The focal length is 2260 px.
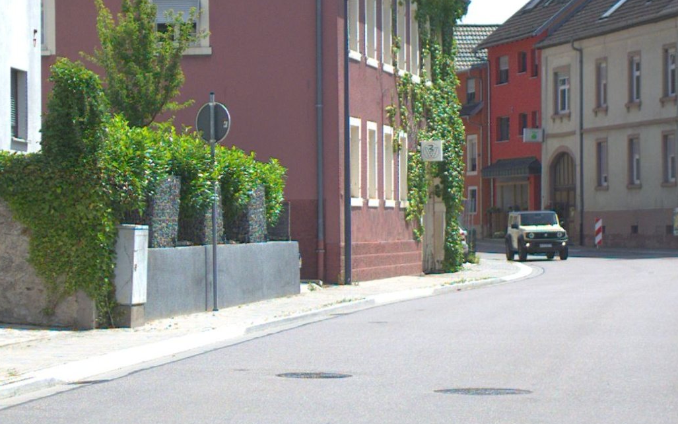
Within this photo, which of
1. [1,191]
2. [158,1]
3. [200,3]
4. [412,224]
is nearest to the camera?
[1,191]

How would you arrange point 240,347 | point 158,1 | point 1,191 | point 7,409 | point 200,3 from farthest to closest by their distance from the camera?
point 200,3 → point 158,1 → point 1,191 → point 240,347 → point 7,409

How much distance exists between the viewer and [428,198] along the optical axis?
54.9 metres

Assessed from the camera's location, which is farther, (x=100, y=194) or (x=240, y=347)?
(x=100, y=194)

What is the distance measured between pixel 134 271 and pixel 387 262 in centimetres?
2171

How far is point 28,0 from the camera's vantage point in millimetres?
39439

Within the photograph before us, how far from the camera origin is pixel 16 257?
27603mm

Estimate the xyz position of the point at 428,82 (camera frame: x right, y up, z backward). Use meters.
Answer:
(2.15, 3.10, -54.98)

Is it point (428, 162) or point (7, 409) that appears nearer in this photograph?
point (7, 409)

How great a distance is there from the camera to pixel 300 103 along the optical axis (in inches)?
1844

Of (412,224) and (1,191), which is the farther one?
(412,224)

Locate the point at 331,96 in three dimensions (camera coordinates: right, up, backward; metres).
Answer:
(-0.17, 2.37, -46.86)

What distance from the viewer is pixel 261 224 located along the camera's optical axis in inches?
1504

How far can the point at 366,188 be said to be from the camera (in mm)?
46849

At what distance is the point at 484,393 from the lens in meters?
18.7

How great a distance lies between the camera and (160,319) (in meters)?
28.7

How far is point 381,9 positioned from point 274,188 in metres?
12.4

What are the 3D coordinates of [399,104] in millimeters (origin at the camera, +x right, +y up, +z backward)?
(1375, 2420, -51415)

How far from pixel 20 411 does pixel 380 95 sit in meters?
33.2

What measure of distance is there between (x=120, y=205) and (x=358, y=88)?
1958cm

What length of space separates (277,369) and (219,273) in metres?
12.0

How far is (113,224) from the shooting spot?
27.7 m

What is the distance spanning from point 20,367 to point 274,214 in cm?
1871
